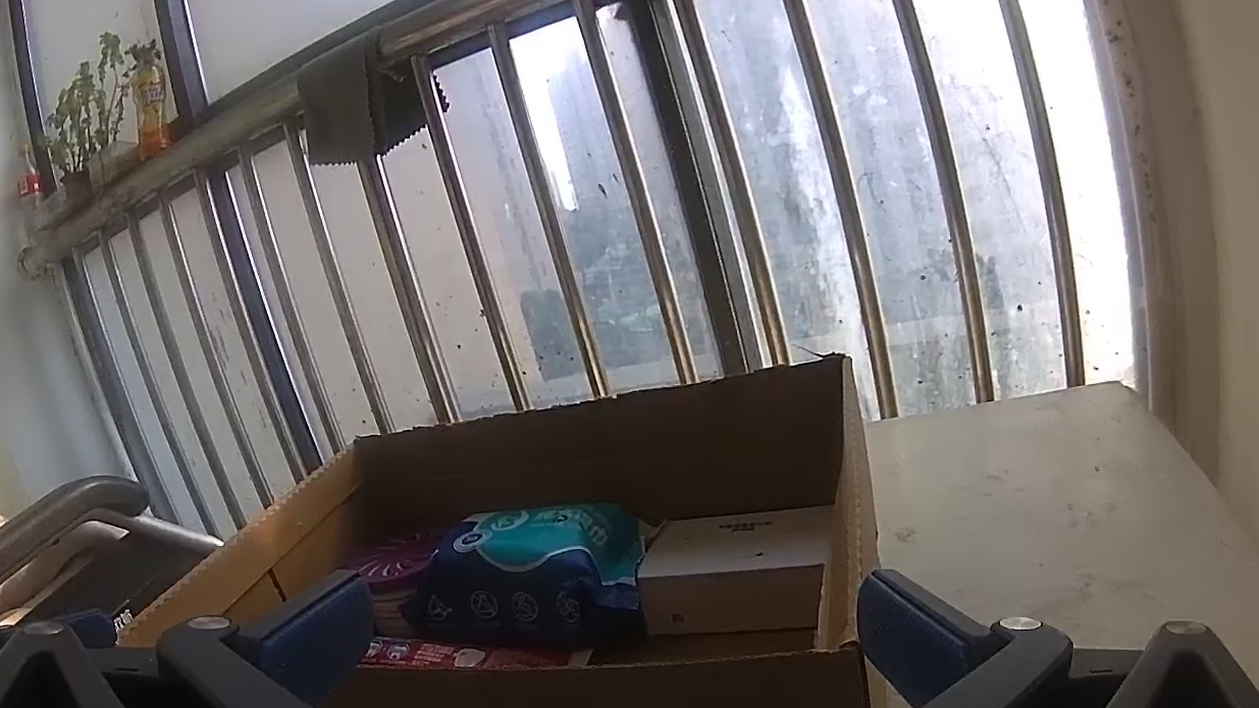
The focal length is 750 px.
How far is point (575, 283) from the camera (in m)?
0.97
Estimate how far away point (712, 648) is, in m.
0.35
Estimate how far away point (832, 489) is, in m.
0.38
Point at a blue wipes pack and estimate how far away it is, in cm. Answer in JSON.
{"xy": [546, 576], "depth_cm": 36.5}
